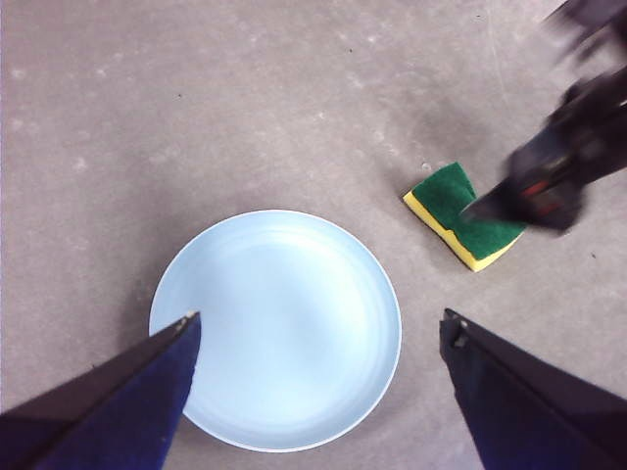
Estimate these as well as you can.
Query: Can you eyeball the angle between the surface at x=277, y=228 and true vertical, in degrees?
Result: 49 deg
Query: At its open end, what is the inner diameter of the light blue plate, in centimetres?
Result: 19.0 centimetres
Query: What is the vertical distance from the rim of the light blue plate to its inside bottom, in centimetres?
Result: 2.0 centimetres
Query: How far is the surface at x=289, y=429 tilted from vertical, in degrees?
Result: 58 deg
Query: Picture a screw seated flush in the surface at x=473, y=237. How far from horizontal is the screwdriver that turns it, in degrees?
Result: 51 deg
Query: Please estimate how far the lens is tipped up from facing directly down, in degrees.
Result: 31 deg
